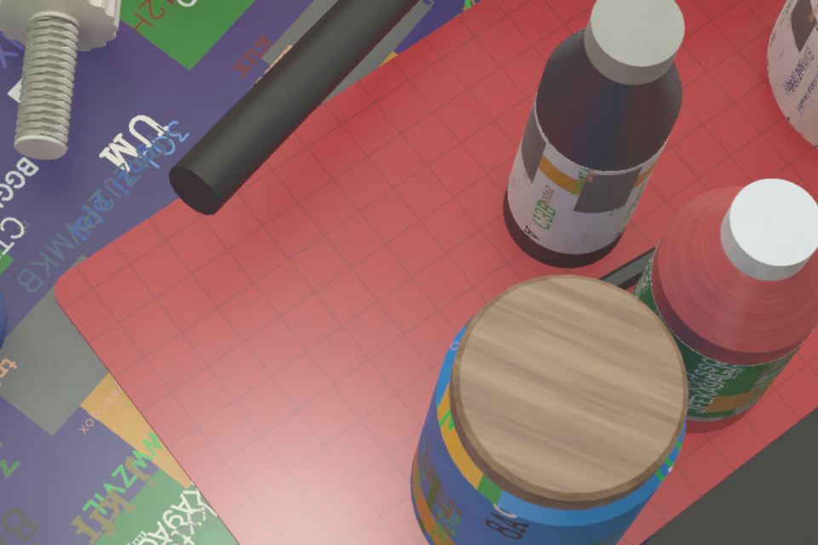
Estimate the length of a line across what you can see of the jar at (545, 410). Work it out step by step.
Physical size ≈ 8.3 cm
Edges: (429, 410), (687, 410)
Size in the image = 687 - 429 = 258 px
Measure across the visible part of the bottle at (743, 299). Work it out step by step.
Physical size ≈ 7.2 cm
Edges: (702, 193), (774, 379)
Size in the image = sqrt((774 - 702)^2 + (379 - 193)^2) = 199 px
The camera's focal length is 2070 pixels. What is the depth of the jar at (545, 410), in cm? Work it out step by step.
Depth = focal length * physical size / size in the image = 2070 * 8.3 / 258 = 66.6 cm
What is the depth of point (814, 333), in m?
0.786
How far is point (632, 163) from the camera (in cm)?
70.0
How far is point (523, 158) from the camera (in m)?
0.741
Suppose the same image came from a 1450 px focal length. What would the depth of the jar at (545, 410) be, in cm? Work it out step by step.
Depth = focal length * physical size / size in the image = 1450 * 8.3 / 258 = 46.6 cm
